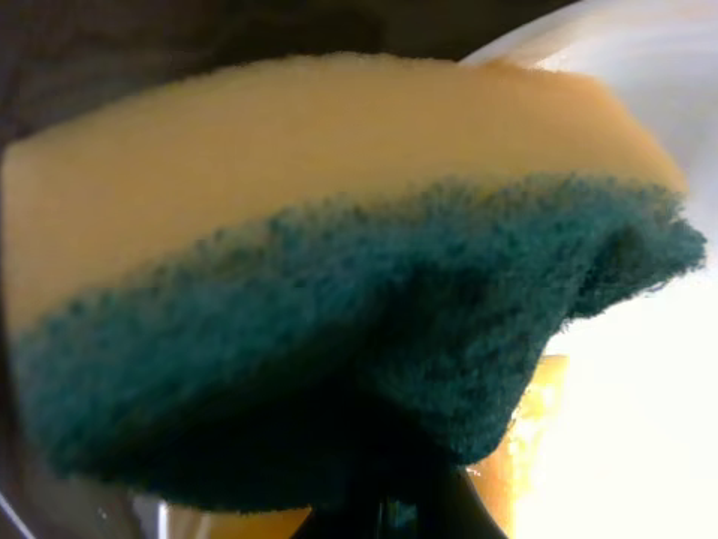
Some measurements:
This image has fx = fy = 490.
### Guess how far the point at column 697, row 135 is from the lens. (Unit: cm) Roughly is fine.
10 cm

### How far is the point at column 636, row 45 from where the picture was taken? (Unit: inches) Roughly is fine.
3 in

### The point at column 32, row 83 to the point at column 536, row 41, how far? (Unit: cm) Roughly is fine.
8 cm

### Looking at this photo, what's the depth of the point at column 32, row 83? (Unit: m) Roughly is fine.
0.08 m

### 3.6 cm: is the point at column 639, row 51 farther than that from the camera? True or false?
true

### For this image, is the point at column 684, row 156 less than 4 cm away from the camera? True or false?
false

